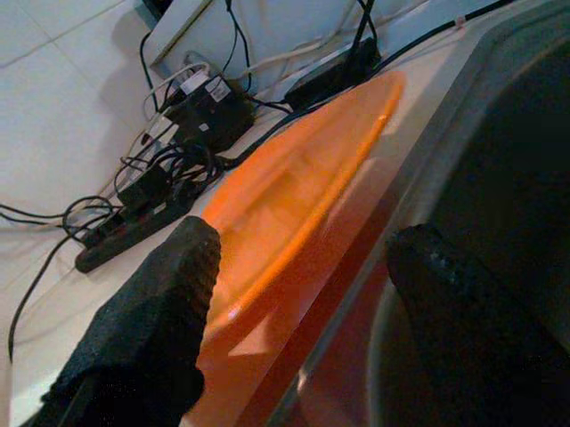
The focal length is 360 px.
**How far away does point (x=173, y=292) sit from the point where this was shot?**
~0.068 m

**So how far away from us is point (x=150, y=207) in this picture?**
~0.508 m

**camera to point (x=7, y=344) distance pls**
~0.576 m

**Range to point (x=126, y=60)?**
~0.731 m

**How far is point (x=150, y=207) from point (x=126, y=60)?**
~0.403 m

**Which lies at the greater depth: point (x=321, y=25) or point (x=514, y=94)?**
point (x=321, y=25)

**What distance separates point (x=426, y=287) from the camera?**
~0.081 m

